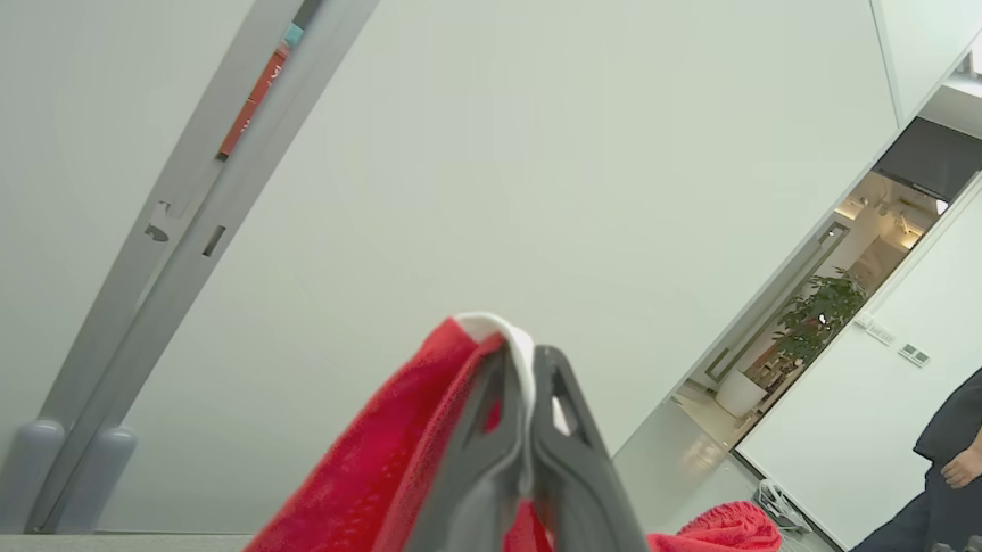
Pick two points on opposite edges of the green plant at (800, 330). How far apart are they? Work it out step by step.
Real span ≈ 73.8 cm
Endpoints: (773, 361), (851, 277)
Span in the image = √((851 − 773)² + (361 − 277)²) = 115 px
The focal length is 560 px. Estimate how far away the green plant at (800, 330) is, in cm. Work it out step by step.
Distance from the camera = focal length × real span ÷ span in the image = 560 × 73.8 ÷ 115 = 359.4 cm
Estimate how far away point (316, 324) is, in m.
0.65
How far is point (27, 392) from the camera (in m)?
0.52
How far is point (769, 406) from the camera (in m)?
3.72
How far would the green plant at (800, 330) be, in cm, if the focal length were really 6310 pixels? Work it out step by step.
Distance from the camera = focal length × real span ÷ span in the image = 6310 × 73.8 ÷ 115 = 4049.4 cm
